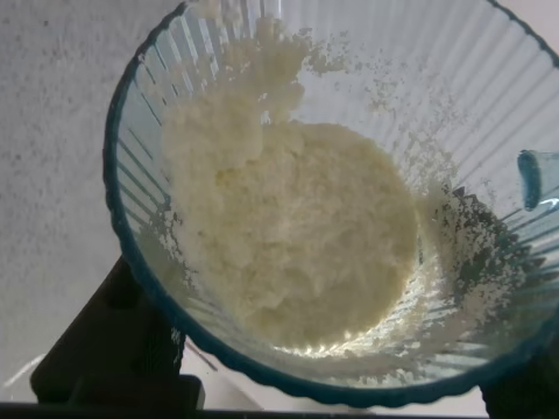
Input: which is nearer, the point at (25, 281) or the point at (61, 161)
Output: The point at (61, 161)
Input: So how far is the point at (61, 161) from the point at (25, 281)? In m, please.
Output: Around 0.163 metres
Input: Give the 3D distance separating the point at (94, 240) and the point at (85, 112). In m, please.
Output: Around 0.214 metres
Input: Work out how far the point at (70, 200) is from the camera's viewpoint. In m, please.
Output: Around 0.347 metres
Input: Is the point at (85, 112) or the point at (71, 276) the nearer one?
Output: The point at (85, 112)
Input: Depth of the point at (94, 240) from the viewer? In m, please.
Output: Around 0.450 metres
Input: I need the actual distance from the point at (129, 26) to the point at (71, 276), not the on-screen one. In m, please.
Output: Around 0.330 metres
